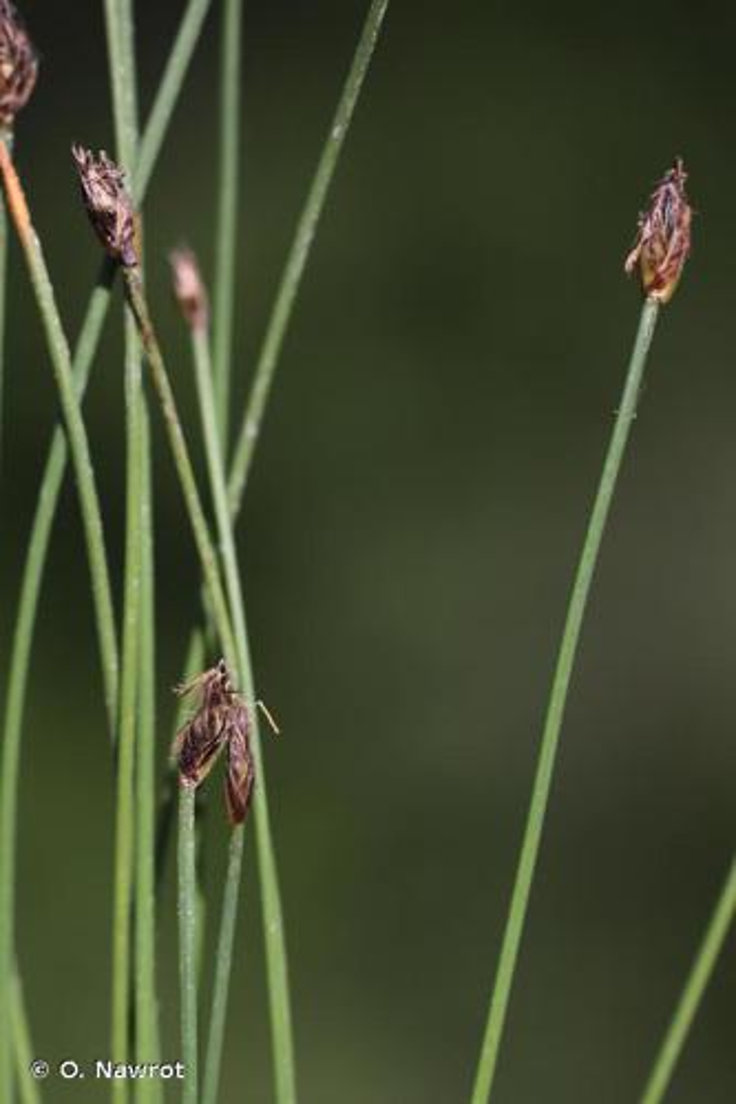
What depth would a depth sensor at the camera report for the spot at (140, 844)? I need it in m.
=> Around 0.156 meters
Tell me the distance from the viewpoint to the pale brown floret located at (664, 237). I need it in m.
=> Around 0.156 meters
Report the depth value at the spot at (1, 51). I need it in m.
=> Around 0.155 meters
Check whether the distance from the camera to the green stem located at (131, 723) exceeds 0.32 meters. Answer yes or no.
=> No
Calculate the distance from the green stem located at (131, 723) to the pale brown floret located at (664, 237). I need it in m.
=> Around 0.039 meters
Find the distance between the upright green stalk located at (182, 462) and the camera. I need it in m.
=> Around 0.155 meters
